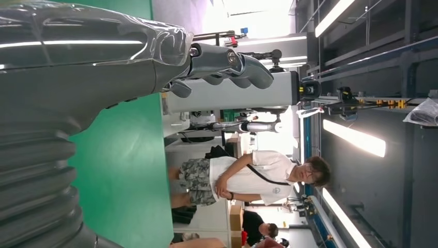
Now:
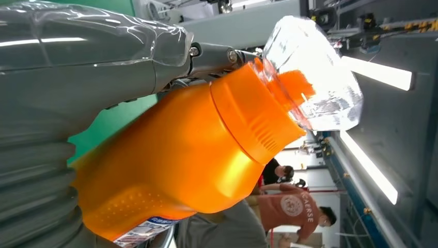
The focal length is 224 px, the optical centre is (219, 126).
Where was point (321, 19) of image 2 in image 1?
[307, 89]
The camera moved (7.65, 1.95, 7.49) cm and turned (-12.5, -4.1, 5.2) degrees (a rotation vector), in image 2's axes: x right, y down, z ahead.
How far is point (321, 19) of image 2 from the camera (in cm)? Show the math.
Same point in image 1: (307, 89)
Lens distortion: small
Corrected for the turn = (307, 89) rotated by (12.5, 4.1, -5.2) degrees = (326, 24)
Parallax in x = 326 − 321 = 5 px, too small to triangulate
Depth by eye ≈ 163.8 cm
